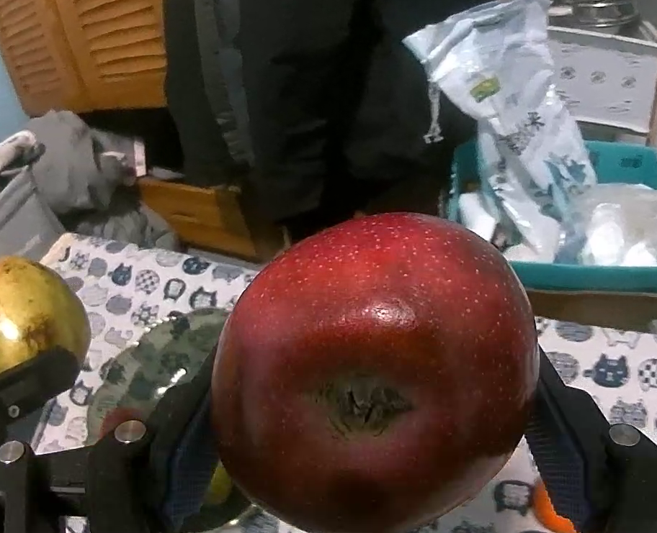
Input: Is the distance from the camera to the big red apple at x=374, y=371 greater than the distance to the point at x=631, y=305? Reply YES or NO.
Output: NO
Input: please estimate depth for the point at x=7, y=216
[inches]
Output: 23.3 inches
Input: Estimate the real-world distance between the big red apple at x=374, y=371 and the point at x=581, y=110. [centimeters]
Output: 73.1 centimeters
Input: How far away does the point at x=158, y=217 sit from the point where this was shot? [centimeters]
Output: 107.0 centimeters
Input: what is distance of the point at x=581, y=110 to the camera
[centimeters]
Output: 61.7 centimeters
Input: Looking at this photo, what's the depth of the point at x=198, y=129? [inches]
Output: 27.3 inches
